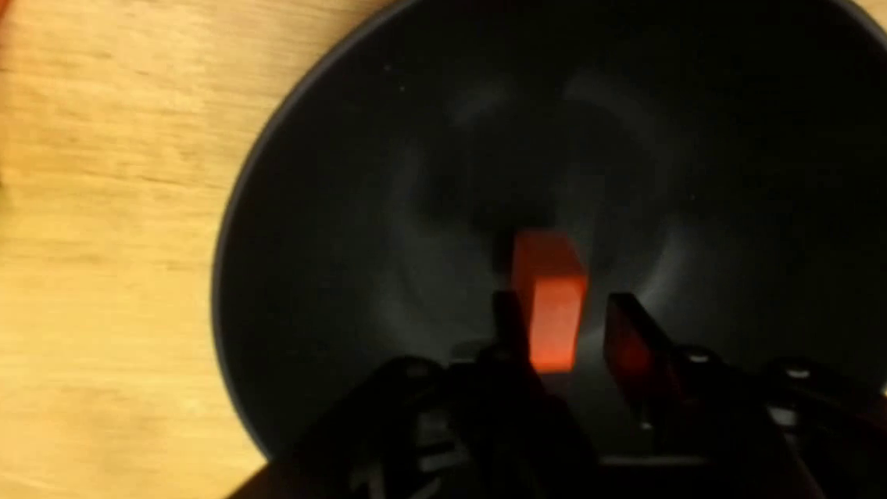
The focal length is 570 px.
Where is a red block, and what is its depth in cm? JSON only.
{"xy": [554, 312], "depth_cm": 15.8}
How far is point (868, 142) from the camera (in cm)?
13.0
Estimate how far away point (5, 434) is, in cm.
22.1
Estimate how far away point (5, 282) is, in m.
0.190
